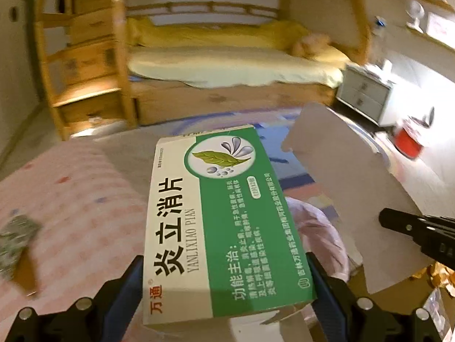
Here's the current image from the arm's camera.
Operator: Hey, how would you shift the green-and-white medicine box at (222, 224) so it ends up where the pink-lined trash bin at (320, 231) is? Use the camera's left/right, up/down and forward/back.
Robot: 20.2 cm to the right, then 5.2 cm down, then 32.7 cm forward.
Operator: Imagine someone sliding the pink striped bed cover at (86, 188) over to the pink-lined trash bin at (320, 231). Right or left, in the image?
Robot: Right.
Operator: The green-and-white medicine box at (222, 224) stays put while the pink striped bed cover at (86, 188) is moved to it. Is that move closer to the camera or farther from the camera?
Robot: Closer.
